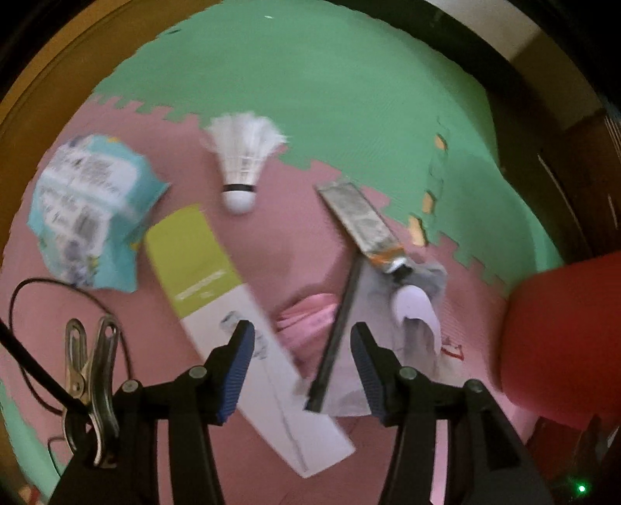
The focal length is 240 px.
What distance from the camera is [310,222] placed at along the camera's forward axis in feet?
0.69

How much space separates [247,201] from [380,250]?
11.7 centimetres

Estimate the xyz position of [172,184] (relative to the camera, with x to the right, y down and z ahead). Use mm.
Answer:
(-125, -79, 198)

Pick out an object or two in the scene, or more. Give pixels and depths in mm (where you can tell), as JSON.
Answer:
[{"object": "teal snack packet", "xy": [89, 210]}, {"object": "grey zip bag", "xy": [373, 311], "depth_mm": 177}, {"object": "flattened tube", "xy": [361, 222], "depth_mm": 205}, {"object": "shuttlecock", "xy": [241, 163], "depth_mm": 174}, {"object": "white-and-lime box", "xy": [217, 295], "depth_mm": 150}, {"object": "pink foam mat", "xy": [48, 343]}]

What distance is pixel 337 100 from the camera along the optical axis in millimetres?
239

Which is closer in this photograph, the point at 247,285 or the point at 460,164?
the point at 247,285

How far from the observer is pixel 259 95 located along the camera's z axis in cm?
22.5

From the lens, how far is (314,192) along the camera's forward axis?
216 mm

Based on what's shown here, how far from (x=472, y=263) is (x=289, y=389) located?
24.8cm

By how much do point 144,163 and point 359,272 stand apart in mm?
204

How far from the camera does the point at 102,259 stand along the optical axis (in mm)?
137

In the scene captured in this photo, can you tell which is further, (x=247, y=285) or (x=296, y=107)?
(x=296, y=107)

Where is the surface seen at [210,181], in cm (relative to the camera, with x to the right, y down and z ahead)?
(-8.5, -7.9, 20.4)

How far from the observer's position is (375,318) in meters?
0.18

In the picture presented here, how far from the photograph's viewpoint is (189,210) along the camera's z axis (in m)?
0.15

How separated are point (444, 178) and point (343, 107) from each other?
15.2cm

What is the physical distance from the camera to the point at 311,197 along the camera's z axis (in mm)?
215

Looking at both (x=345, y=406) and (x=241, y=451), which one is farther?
(x=241, y=451)
